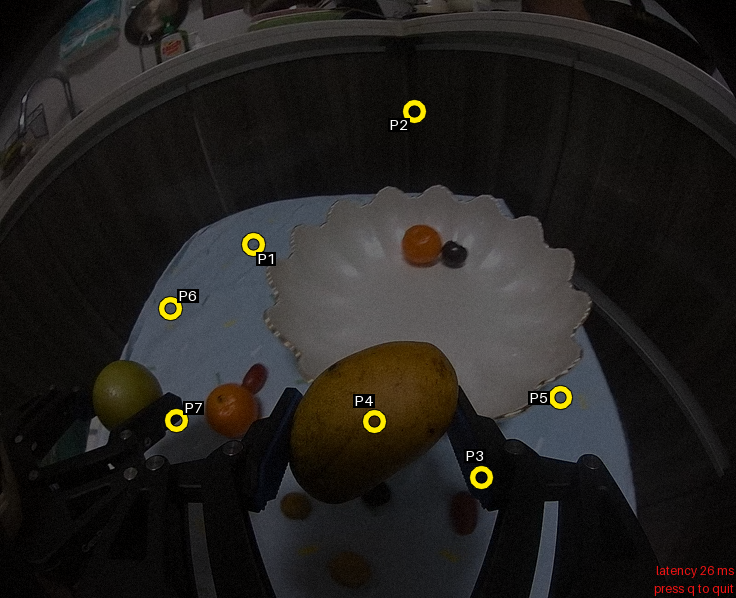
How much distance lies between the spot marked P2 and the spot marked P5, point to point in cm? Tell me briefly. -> Roughly 61.0 centimeters in a straight line.
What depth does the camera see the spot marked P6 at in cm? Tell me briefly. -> Around 30.6 centimeters.
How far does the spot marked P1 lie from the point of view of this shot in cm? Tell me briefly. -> It's 38.1 centimeters away.
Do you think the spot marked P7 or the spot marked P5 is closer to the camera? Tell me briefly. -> I'd say the spot marked P7.
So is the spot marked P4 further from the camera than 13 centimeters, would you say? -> no
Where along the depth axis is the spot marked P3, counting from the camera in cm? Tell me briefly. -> Estimated at 6.7 centimeters.
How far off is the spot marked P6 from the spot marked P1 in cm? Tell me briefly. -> Just about 15.3 centimeters.
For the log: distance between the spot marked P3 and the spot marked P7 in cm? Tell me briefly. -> Around 15.8 centimeters, point to point.
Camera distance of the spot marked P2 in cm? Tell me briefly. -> The depth is 50.3 centimeters.
